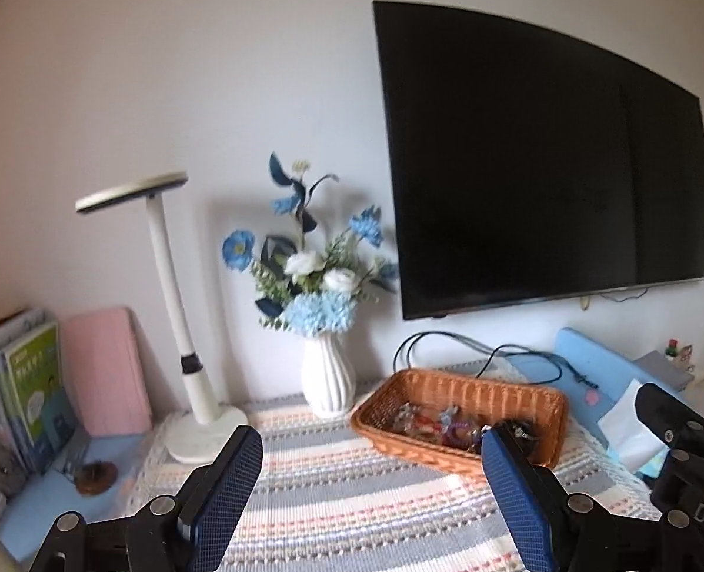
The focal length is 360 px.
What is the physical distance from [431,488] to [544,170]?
55.5cm

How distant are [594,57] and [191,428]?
3.596 feet

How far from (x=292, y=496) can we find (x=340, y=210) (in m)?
0.47

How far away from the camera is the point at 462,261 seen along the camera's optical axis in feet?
1.90

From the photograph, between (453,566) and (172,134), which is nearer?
(453,566)

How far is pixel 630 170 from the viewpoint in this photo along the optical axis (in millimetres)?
589

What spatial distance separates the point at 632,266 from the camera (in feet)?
2.08

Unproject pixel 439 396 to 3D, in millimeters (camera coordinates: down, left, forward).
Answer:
(186, -148, 580)

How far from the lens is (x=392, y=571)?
0.29 m

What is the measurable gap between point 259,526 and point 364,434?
0.19m

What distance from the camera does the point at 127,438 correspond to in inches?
23.02

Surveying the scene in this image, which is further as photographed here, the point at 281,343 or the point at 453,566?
the point at 281,343

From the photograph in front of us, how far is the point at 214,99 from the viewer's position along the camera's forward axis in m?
0.57

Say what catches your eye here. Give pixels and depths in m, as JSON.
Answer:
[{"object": "striped tablecloth", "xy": [357, 547], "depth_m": 0.334}, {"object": "pink case", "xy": [106, 371], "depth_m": 0.602}]

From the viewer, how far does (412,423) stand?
517 millimetres

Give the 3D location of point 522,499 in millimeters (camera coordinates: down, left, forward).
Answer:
(53, -43, 73)

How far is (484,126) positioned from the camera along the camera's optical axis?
1.767 ft

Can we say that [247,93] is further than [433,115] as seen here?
Yes
